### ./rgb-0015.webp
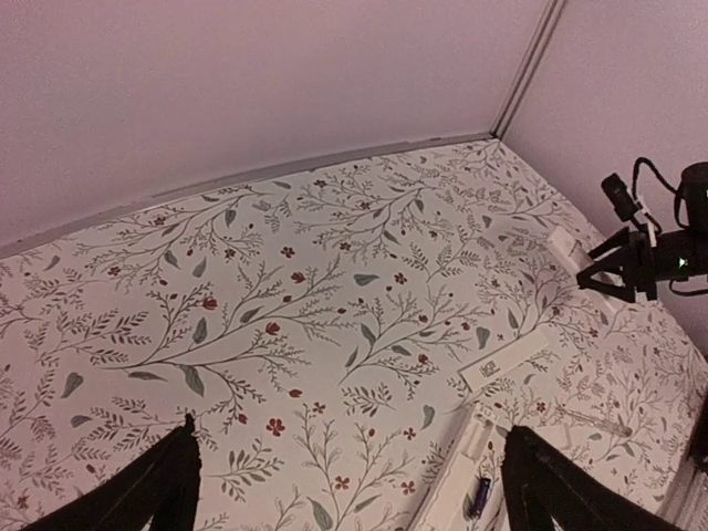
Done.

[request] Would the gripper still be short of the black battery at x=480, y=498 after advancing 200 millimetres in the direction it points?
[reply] No
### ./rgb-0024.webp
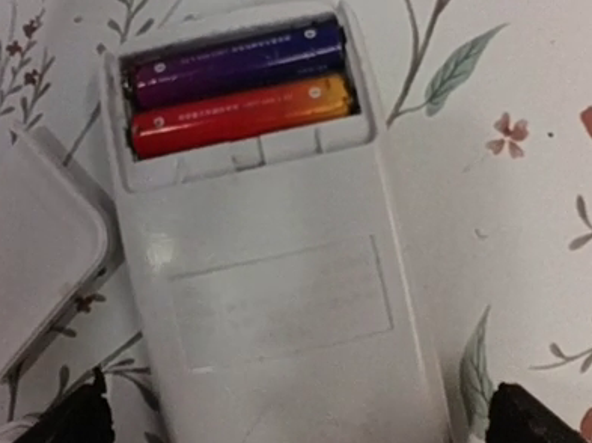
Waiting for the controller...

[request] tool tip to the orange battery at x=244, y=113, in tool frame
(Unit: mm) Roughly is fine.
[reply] 10 millimetres left, 53 millimetres up and 28 millimetres forward.
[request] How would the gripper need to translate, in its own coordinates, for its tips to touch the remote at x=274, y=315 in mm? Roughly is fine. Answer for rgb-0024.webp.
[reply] Move 4 millimetres left, 24 millimetres up and 5 millimetres forward.
